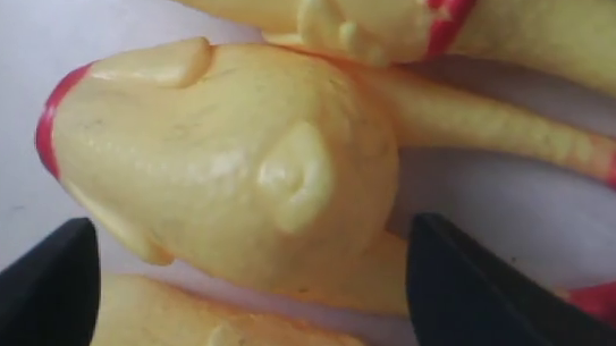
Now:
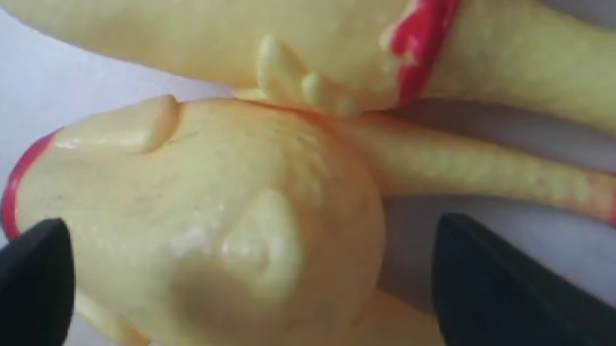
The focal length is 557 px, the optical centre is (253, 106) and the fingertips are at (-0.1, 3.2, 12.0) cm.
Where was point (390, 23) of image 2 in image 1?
out of view
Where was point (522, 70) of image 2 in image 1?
[544, 34]
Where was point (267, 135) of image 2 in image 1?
[302, 75]
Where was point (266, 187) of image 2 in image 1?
[302, 120]
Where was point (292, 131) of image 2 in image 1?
[324, 74]
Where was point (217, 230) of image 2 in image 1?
[256, 153]
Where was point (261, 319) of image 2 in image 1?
[290, 234]
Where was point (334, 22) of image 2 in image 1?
out of view
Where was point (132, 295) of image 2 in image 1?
[168, 210]
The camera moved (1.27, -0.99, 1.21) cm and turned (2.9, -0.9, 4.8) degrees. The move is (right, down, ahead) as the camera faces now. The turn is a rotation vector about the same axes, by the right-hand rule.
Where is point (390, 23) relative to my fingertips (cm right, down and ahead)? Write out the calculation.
Match in image 1: out of view, so can't triangulate
Depth by eye ≈ 14.3 cm
Right of the camera = (x - centre x) * depth / focal length = (390 - 253) * 14.3 / 557 = 3.5 cm
Down from the camera = (y - centre y) * depth / focal length = (23 - 106) * 14.3 / 557 = -2.1 cm
From the fingertips = (right, down, depth) - fingertips = (3.5, -2.1, 14.3) - (-0.1, 3.2, 12.0) = (3.6, -5.3, 2.3) cm
Would the fingertips close on that exact spot? no
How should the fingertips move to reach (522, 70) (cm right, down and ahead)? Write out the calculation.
Match in image 1: (544, 34)
Lens distortion: small
Corrected for the turn = (544, 34) rotated by (-2.9, 0.9, -4.8) degrees = (547, 38)
Disparity in y = 38 - 70 = -32 px
Pixels from centre = 38 - 106 = -68 px
Depth = (focal length * move down - pixels from centre * move ahead) / disparity = (557 * (-0.99) - (-68) * 1.21) / (-32) = (-551.43 - (-82.28)) / (-32) = -469.15 / (-32) = 14.7 cm
Right of the camera = (x - centre x) * depth / focal length = (522 - 253) * 14.7 / 557 = 7.1 cm
Down from the camera = (y - centre y) * depth / focal length = (70 - 106) * 14.7 / 557 = -1.0 cm
From the fingertips = (right, down, depth) - fingertips = (7.1, -1.0, 14.7) - (-0.1, 3.2, 12.0) = (7.2, -4.2, 2.7) cm
Would the fingertips close on that exact spot? no
